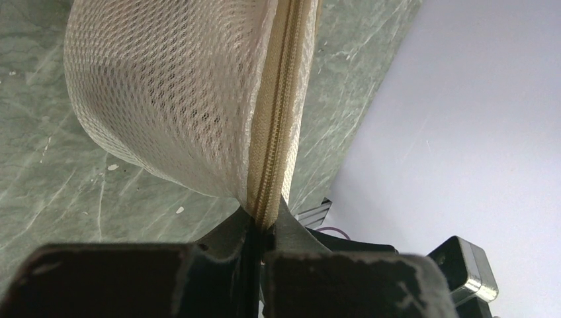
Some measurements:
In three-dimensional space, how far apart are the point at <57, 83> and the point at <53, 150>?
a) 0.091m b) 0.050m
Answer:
b)
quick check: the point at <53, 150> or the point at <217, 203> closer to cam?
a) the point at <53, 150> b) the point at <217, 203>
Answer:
a)
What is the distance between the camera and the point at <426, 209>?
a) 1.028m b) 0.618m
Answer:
b)
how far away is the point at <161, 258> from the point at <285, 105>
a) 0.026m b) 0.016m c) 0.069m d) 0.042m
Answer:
c)
